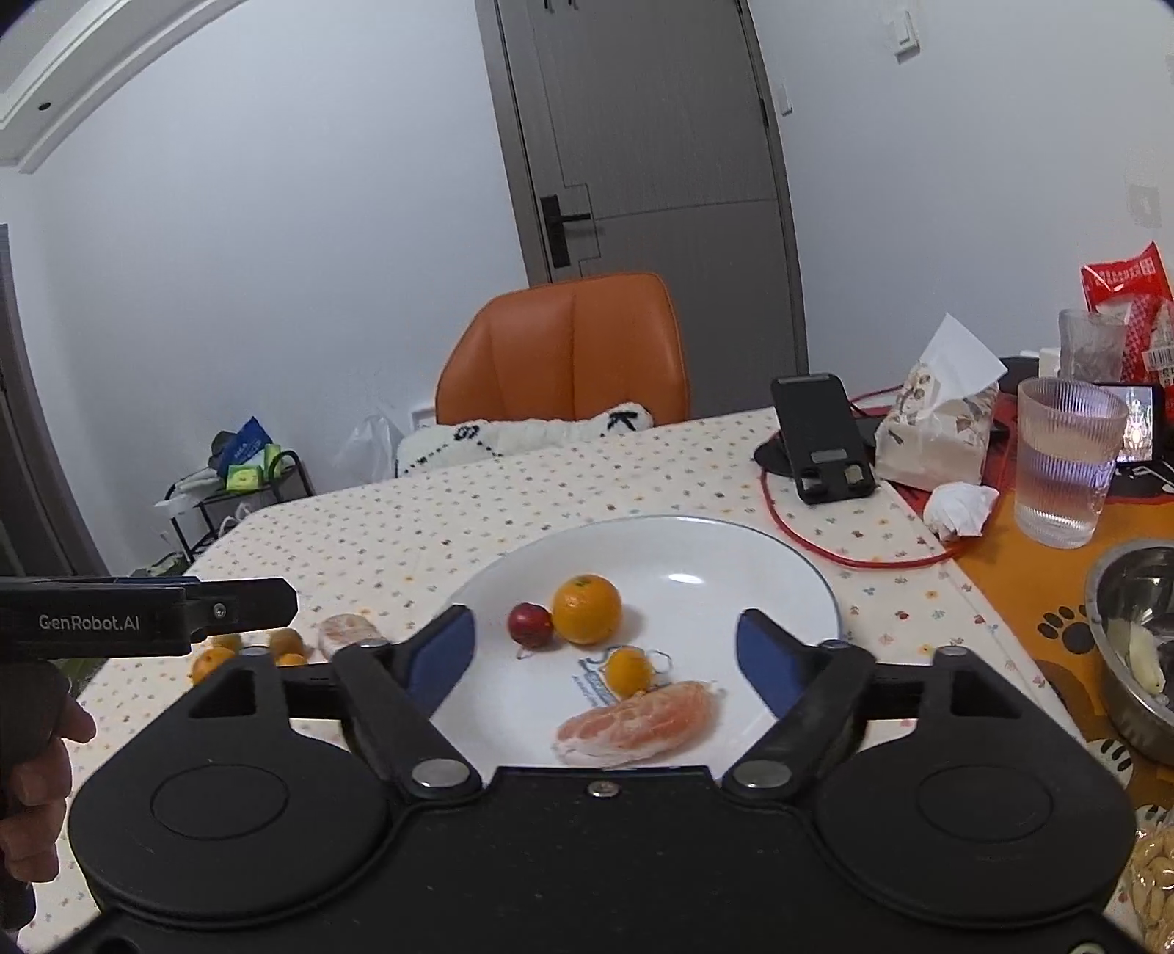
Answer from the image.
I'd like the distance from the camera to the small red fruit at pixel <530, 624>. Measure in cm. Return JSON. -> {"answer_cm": 29.4}
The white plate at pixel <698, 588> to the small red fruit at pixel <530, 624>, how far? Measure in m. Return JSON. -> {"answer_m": 0.099}
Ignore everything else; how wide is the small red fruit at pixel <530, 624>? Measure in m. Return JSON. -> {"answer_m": 0.026}
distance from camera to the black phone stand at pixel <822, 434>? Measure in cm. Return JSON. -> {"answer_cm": 42.0}
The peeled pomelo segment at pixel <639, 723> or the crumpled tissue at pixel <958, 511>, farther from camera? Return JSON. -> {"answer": "crumpled tissue"}
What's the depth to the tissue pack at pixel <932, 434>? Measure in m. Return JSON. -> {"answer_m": 0.356}
